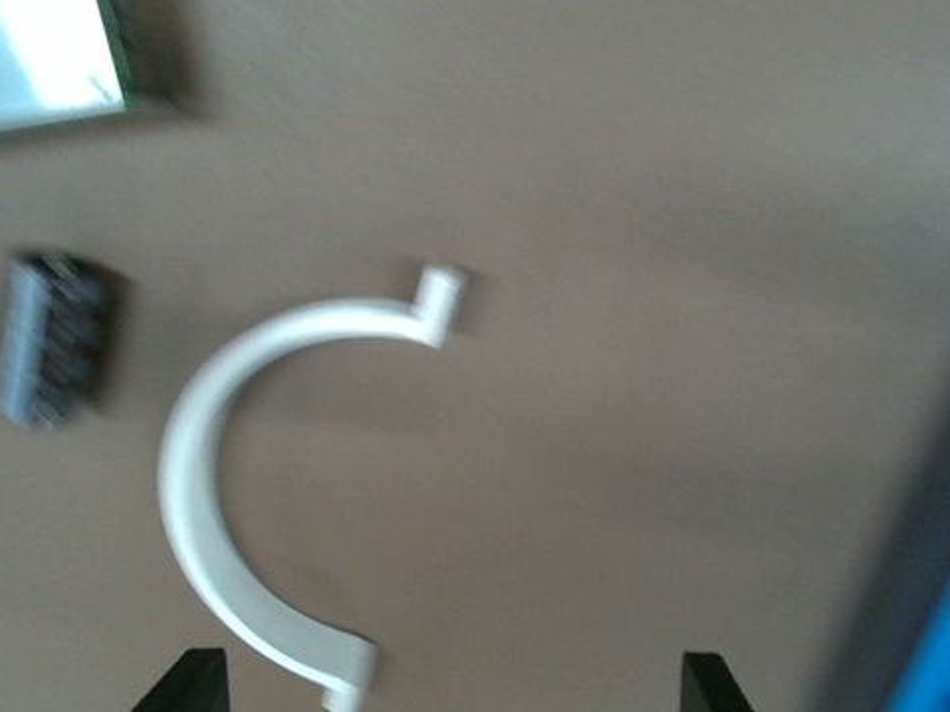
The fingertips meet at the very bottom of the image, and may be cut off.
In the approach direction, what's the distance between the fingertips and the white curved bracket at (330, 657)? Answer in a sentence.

Only counting the approach direction, the white curved bracket at (330, 657) is forward of the fingertip plane by 15.9 cm.

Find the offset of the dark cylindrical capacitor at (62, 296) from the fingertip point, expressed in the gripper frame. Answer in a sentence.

Expressed in the hand's own frame, the displacement to the dark cylindrical capacitor at (62, 296) is 14.7 cm to the left, 9.0 cm up and 11.7 cm forward.

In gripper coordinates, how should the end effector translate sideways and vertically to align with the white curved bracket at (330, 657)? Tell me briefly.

You'd move 6.4 cm to the left and 6.1 cm down.

